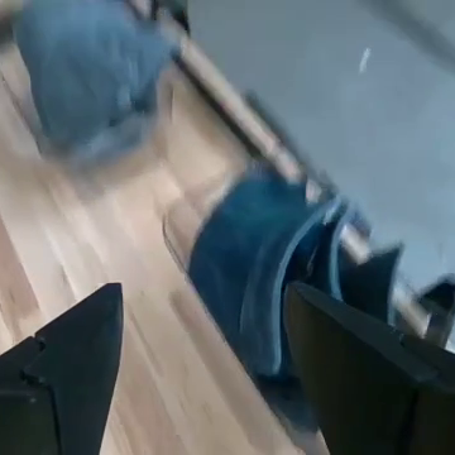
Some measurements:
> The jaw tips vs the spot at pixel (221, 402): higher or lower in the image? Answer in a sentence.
The jaw tips are higher in the image.
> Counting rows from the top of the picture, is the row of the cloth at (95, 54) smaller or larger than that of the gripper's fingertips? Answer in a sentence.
The row number is smaller for the cloth at (95, 54).
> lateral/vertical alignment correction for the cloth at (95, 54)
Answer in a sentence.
Jog 9.7 centimetres left and 7.7 centimetres up.
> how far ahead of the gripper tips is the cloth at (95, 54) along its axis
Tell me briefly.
About 39.6 centimetres.
